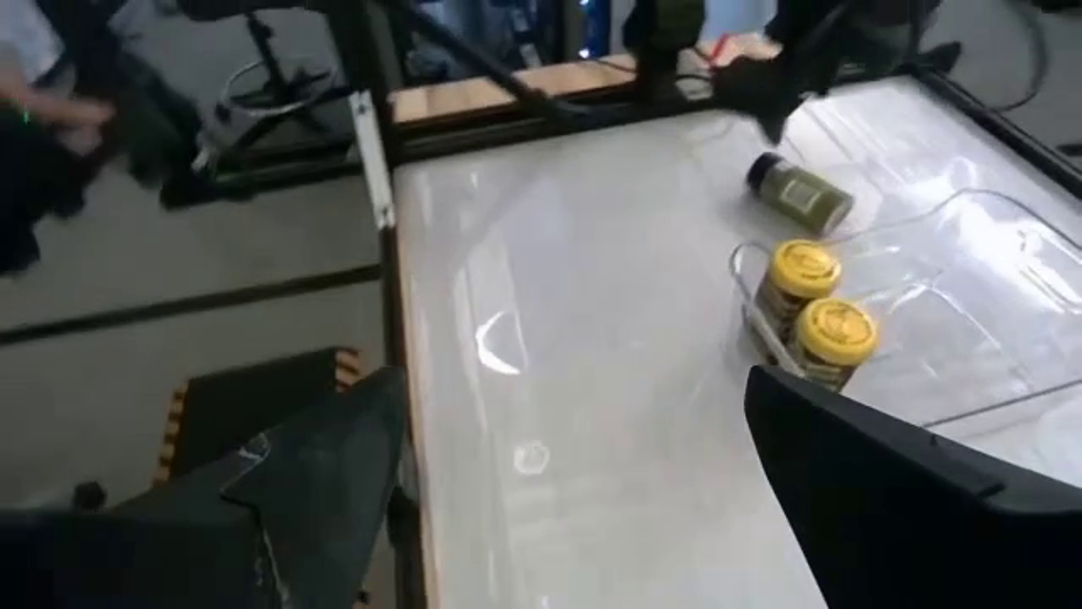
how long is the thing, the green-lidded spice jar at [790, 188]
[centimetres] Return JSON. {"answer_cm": 11.1}
